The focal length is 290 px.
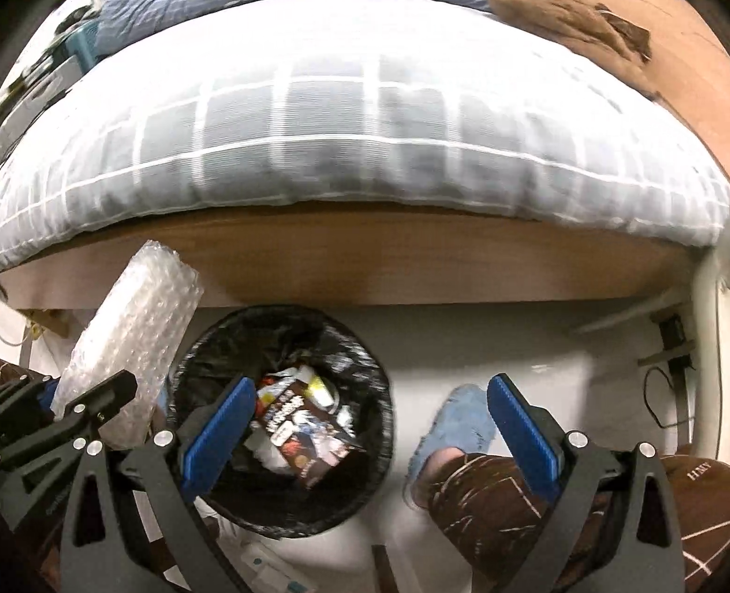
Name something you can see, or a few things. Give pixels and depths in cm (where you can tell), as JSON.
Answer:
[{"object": "printed packet", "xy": [297, 424]}, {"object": "bin", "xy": [367, 368], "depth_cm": 30.8}]

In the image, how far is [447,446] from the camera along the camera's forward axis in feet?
1.451

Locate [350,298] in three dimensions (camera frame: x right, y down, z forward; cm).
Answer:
(-1.6, 0.2, 32.6)

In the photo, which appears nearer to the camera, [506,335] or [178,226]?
[178,226]

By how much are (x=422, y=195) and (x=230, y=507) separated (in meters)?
0.368

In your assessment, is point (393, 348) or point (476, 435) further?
point (393, 348)

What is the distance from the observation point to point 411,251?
24.2 cm

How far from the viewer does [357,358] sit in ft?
1.027

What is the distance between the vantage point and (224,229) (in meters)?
0.201

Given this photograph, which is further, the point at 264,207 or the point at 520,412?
the point at 264,207

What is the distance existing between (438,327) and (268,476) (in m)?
0.438

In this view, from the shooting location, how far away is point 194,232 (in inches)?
7.88

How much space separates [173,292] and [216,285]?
0.456 ft

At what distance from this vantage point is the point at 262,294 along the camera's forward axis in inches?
12.19

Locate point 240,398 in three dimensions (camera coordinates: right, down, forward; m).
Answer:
(-0.048, 0.039, 0.097)

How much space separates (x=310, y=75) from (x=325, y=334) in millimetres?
261

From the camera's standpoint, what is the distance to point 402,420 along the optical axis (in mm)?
521

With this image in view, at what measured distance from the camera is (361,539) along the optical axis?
1.390 ft
